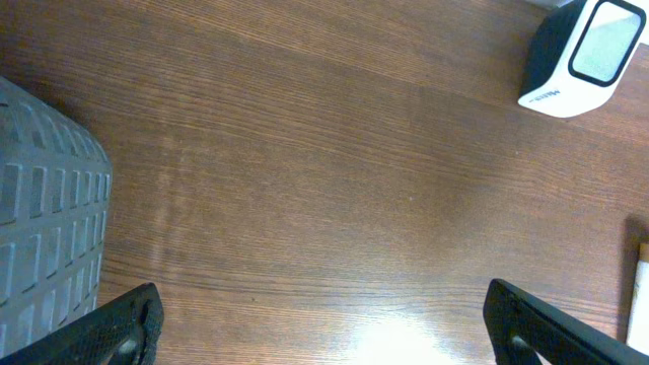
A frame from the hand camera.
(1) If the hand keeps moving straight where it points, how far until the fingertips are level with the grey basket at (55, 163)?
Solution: Around 10.2 cm to go.
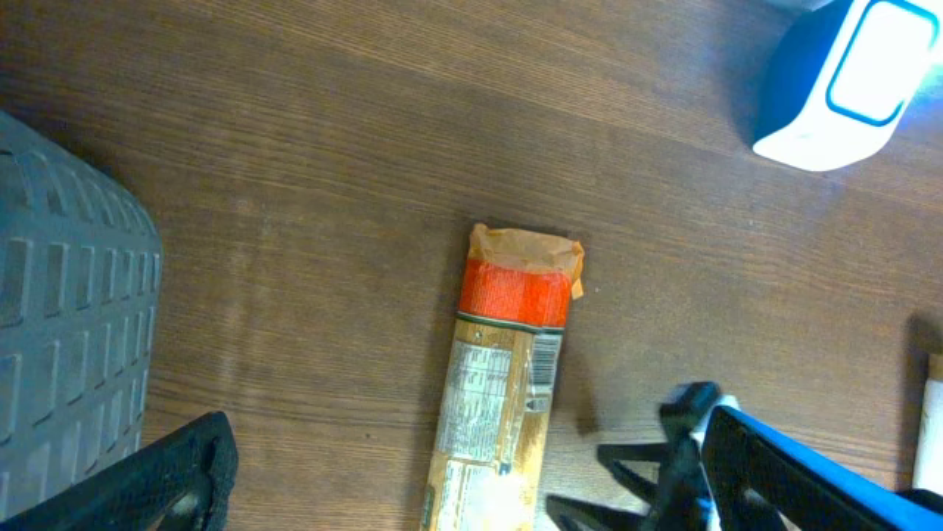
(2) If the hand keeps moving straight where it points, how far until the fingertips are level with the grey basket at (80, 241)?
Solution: Around 10.2 cm to go.
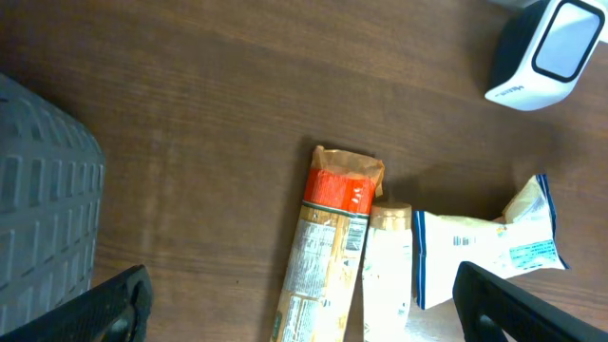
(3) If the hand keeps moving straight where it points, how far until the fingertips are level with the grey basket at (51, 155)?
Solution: Around 10.1 cm to go.
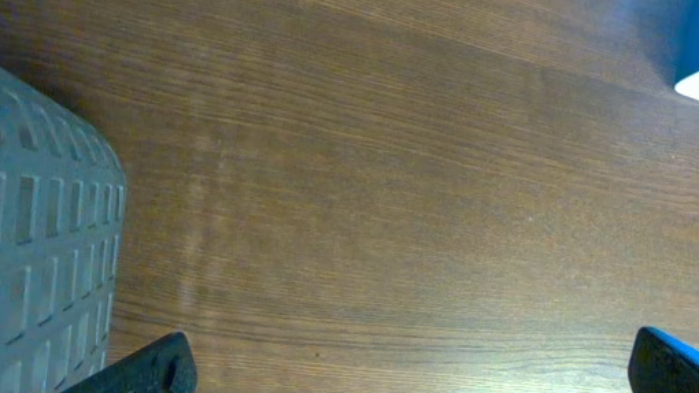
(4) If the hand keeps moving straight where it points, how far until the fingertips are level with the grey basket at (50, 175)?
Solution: Around 10.2 cm to go.
